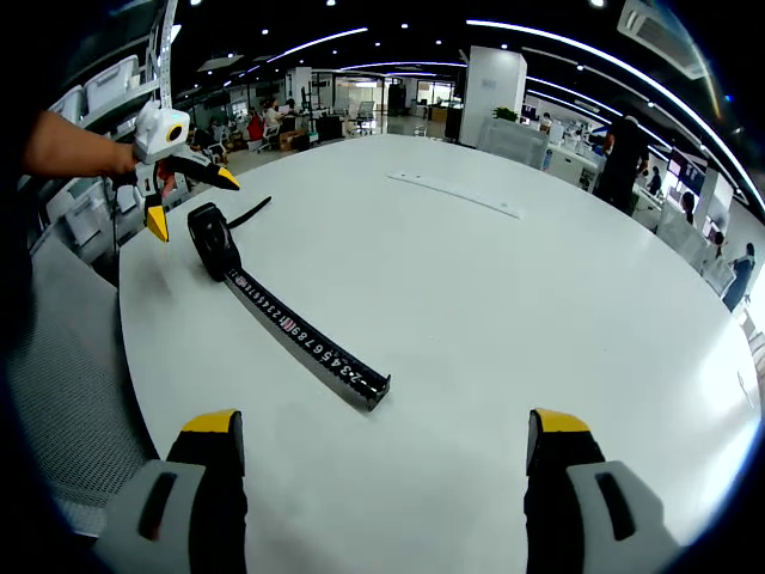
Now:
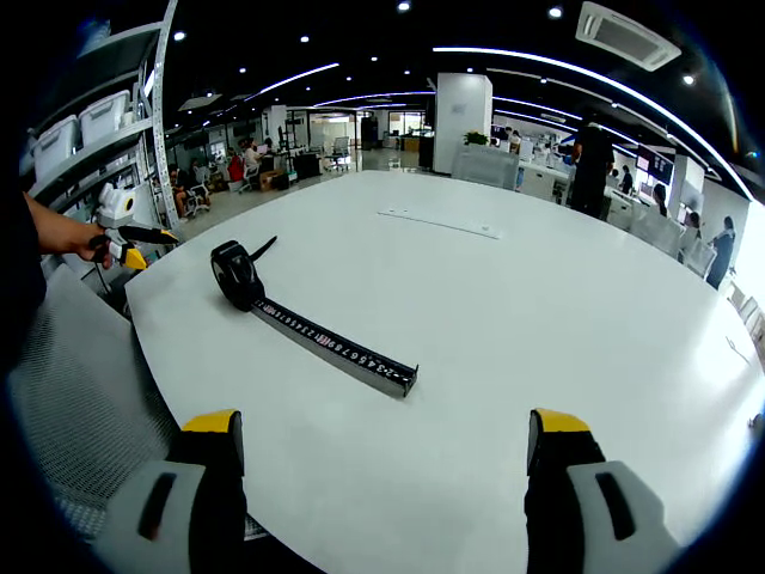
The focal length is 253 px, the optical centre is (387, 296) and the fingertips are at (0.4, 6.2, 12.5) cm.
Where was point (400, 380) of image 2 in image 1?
[367, 390]
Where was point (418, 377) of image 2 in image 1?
[391, 387]
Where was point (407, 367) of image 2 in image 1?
[377, 375]
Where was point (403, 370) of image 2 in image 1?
[372, 377]
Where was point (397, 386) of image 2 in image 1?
[361, 398]
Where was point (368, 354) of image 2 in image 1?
[334, 349]
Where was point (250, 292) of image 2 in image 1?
[224, 260]
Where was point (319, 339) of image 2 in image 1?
[284, 322]
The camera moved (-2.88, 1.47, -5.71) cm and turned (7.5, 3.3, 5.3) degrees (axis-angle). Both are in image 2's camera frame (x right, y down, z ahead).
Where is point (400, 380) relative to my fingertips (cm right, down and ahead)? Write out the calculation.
In image 1: (367, 390)
Lens distortion: small
Without the rotation = (367, 390) rotated by (-7.5, -3.3, -5.3) degrees = (362, 433)
Disparity in y = 433 - 380 = 53 px
Pixels from centre = 433 - 296 = 137 px
Depth = (focal length * move down - pixels from centre * move ahead) / disparity = (253 * 1.47 - 137 * (-5.71)) / 53 = (371.91 - (-782.27)) / 53 = 1154.18 / 53 = 21.8 cm
Right of the camera ≈ 1.2 cm
Down from the camera ≈ 7.5 cm
Offset = (right, down, depth) - fingertips = (1.2, 7.5, 21.8) - (0.4, 6.2, 12.5) = (0.8, 1.3, 9.3) cm
Between the fingers? no
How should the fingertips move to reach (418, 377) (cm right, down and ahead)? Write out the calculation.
In image 1: (391, 387)
Lens distortion: small
Without the rotation = (391, 387) rotated by (-7.5, -3.3, -5.3) degrees = (387, 426)
Disparity in y = 426 - 377 = 49 px
Pixels from centre = 426 - 296 = 130 px
Depth = (focal length * move down - pixels from centre * move ahead) / disparity = (253 * 1.47 - 130 * (-5.71)) / 49 = (371.91 - (-742.3)) / 49 = 1114.21 / 49 = 22.7 cm
Right of the camera ≈ 3.0 cm
Down from the camera ≈ 7.6 cm
Offset = (right, down, depth) - fingertips = (3.0, 7.6, 22.7) - (0.4, 6.2, 12.5) = (2.6, 1.4, 10.2) cm
Between the fingers? no
